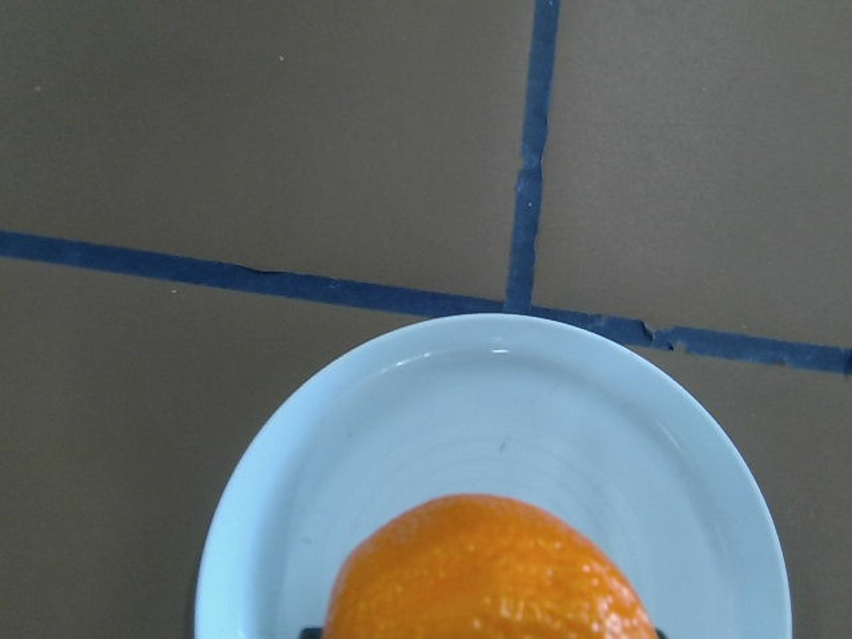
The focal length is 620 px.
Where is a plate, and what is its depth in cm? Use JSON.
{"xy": [530, 409], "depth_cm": 21.7}
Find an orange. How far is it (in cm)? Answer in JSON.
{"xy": [466, 566], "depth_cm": 13.9}
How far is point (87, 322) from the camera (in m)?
0.224
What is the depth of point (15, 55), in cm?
24.1
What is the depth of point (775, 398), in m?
0.225
